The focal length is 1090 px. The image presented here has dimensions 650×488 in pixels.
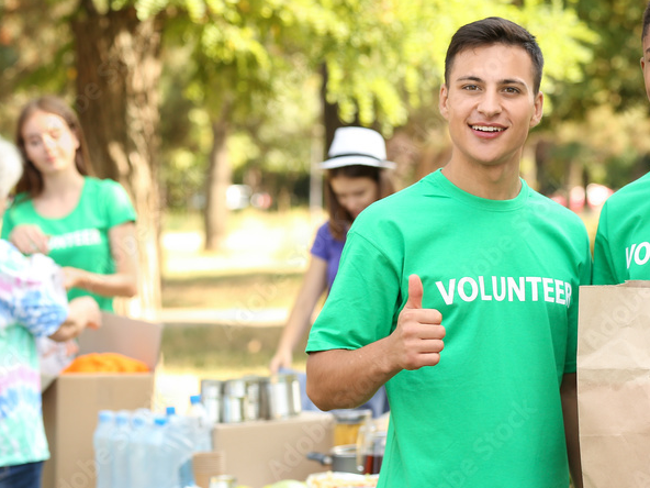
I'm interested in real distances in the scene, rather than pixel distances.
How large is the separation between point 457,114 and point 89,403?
2783mm

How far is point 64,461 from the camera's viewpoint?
14.9 feet

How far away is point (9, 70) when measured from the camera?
18224mm

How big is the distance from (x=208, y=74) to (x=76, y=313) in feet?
22.0

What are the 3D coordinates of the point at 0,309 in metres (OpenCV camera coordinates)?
(-1.09, 0.22, 3.72)

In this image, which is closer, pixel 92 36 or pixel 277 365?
pixel 277 365

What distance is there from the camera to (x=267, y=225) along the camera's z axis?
33.7 metres

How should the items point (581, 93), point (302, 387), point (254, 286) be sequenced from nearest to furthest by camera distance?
1. point (302, 387)
2. point (581, 93)
3. point (254, 286)

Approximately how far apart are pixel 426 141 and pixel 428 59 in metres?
7.18

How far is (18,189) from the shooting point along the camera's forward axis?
5134 millimetres

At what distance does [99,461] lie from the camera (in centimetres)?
439

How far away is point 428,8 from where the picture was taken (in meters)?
8.22

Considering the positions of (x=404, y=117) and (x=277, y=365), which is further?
(x=404, y=117)

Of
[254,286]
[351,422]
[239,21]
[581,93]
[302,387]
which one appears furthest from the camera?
[254,286]

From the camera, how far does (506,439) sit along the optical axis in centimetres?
222

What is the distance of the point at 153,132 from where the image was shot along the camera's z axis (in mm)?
9397

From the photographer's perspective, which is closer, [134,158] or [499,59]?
[499,59]

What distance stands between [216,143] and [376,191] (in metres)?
24.5

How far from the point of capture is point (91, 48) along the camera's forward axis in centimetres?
906

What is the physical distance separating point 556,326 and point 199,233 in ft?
147

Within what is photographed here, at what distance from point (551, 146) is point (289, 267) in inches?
697

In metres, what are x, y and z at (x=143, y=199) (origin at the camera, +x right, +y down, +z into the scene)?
(-1.52, -0.37, 9.28)

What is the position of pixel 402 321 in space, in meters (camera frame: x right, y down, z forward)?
(0.15, 0.15, 2.07)
